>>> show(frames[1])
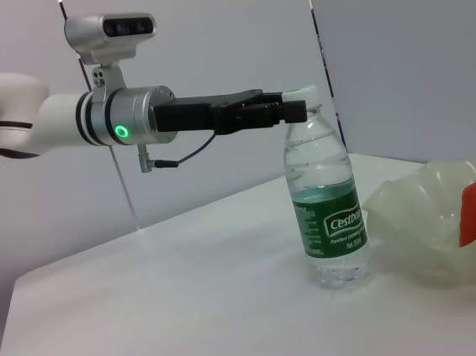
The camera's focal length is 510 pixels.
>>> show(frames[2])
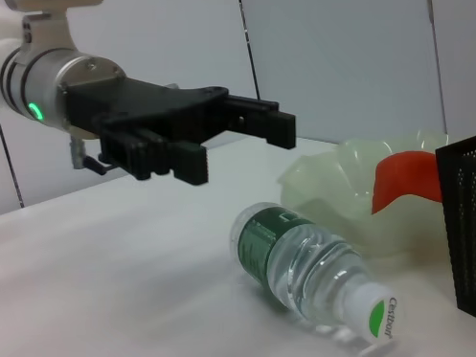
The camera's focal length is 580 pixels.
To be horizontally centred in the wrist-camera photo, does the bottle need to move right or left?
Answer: left
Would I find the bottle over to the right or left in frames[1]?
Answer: right
